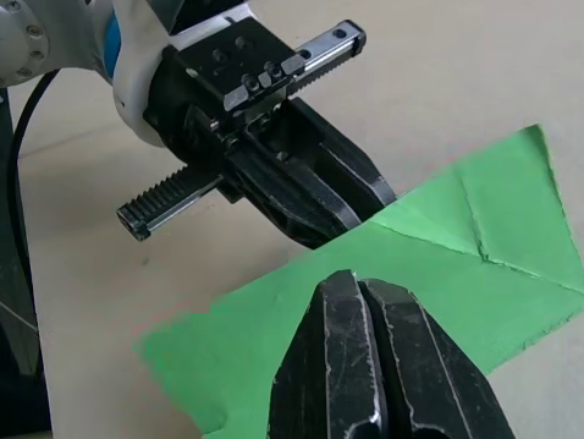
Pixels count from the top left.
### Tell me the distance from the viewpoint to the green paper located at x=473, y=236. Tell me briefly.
Somewhere near 138 millimetres.

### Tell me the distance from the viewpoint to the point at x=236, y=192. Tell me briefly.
Somewhere near 181 millimetres.

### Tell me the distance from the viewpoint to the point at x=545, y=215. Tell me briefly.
Somewhere near 143 millimetres.

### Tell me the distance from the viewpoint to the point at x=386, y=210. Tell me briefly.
Somewhere near 136 millimetres.

